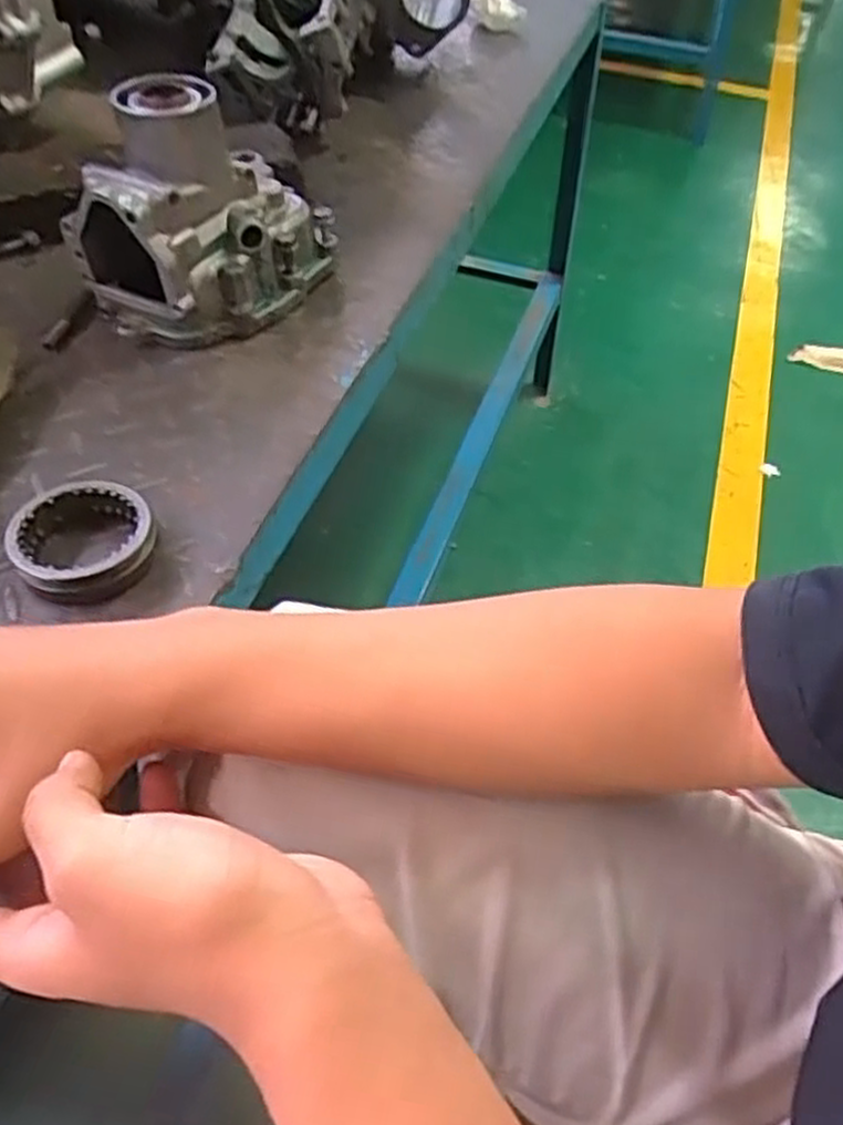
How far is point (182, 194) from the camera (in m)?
0.537
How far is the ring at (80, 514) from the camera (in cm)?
45.1
